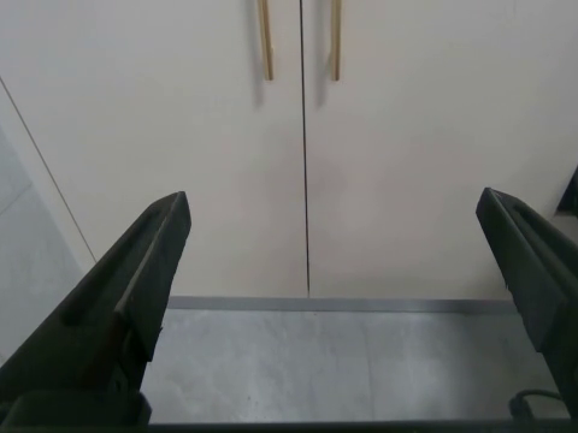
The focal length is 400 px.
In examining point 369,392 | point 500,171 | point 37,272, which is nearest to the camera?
point 500,171

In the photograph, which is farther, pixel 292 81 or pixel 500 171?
pixel 500 171

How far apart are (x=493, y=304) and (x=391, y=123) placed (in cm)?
53.8

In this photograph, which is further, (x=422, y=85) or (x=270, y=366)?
(x=270, y=366)

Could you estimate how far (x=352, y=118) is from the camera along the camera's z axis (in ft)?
1.738

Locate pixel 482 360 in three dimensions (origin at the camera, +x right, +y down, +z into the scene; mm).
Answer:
(390, 290, 770)

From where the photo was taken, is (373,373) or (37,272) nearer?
(37,272)

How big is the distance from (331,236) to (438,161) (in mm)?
212

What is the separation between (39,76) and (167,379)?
0.567 metres

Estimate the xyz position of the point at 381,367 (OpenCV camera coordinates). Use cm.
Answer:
(18.4, 30.1, 77.1)

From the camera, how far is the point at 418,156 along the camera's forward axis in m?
0.561

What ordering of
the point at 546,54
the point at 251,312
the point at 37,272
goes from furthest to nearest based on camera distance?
1. the point at 251,312
2. the point at 37,272
3. the point at 546,54

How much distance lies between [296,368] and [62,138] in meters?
0.574

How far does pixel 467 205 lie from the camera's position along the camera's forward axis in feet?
1.999

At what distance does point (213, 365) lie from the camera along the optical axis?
794 millimetres

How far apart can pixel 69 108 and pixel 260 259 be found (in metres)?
0.372

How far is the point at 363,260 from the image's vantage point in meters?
0.702

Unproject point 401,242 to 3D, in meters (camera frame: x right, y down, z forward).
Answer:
(0.194, 0.044, 0.668)

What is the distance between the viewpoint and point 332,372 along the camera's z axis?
770 millimetres

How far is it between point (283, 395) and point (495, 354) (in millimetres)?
437

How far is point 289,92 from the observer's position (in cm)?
51.2

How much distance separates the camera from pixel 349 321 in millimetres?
851

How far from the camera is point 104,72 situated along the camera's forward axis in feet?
1.687
